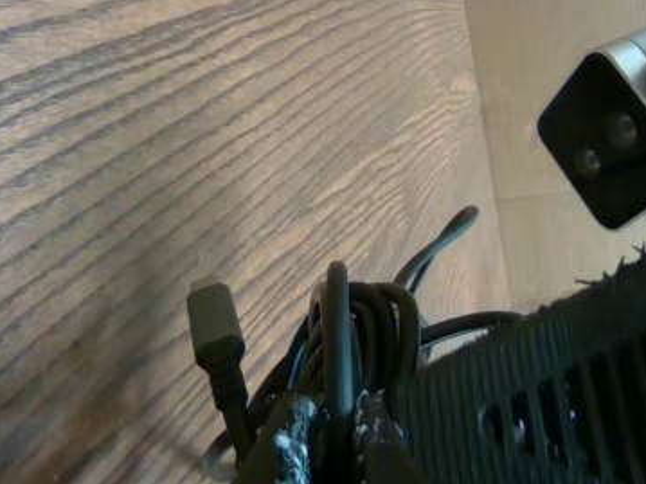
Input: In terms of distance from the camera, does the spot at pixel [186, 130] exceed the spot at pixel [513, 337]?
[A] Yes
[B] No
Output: A
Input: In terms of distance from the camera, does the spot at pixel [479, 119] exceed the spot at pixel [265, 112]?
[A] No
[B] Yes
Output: B
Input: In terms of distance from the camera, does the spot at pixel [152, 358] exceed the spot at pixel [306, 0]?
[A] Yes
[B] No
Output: B
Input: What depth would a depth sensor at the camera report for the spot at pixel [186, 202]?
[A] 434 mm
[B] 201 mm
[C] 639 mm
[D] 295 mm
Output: B
